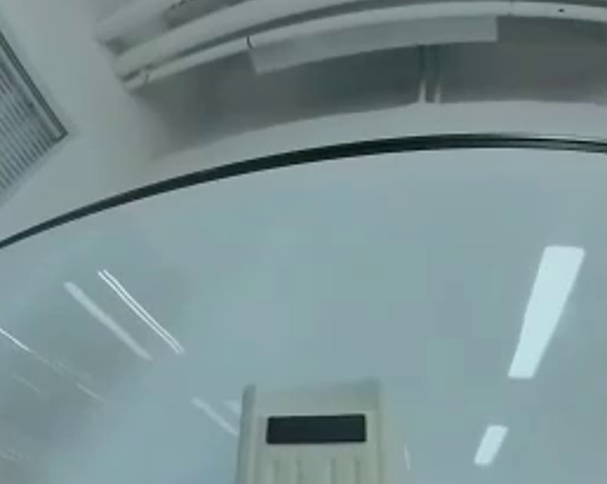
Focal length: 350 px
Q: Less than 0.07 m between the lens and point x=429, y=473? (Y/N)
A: N
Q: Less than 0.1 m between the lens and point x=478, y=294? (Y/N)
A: N
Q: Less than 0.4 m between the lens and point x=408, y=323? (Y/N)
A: Y
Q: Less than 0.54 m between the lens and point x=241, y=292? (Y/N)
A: Y
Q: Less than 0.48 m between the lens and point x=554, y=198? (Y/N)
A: Y
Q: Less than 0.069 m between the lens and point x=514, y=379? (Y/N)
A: N
